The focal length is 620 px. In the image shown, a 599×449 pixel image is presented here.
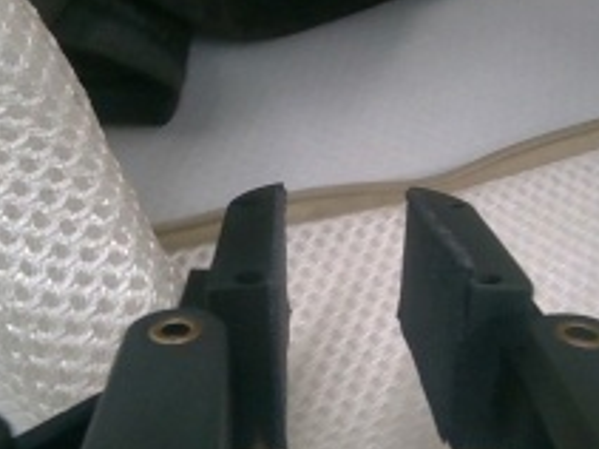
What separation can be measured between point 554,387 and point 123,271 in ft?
0.231

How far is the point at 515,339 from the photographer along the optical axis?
7.8 centimetres

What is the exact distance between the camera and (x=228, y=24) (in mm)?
198

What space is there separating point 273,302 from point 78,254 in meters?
0.039

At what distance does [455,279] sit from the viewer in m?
0.085

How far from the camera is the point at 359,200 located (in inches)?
6.70

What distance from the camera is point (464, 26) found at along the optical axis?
0.211m

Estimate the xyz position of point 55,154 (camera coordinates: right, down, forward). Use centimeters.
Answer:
(-4.1, -1.2, 10.3)

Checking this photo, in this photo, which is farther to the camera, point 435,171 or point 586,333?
point 435,171

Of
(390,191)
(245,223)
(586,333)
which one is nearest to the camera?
(586,333)

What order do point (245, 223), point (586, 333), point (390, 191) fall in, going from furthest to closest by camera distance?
point (390, 191)
point (245, 223)
point (586, 333)

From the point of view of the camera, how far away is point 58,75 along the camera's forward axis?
106mm

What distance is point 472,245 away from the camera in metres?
0.090

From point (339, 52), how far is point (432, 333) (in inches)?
5.09

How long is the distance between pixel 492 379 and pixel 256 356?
0.105ft

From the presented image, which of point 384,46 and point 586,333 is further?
point 384,46

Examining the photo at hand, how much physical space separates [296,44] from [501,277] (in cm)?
14.0

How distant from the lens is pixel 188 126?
182 millimetres

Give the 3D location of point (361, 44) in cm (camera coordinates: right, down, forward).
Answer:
(2.0, -5.9, 20.4)

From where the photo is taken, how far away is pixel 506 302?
0.079 meters

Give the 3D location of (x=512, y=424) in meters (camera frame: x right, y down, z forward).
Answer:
(0.027, 0.026, 0.078)

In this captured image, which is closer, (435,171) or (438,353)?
(438,353)
